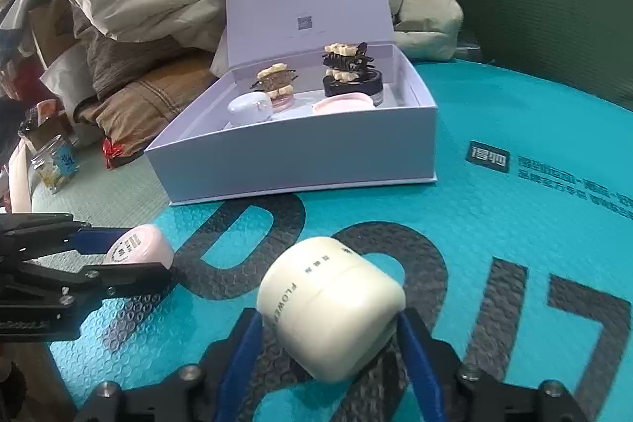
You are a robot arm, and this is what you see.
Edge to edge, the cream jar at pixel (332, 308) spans 5.7 cm.
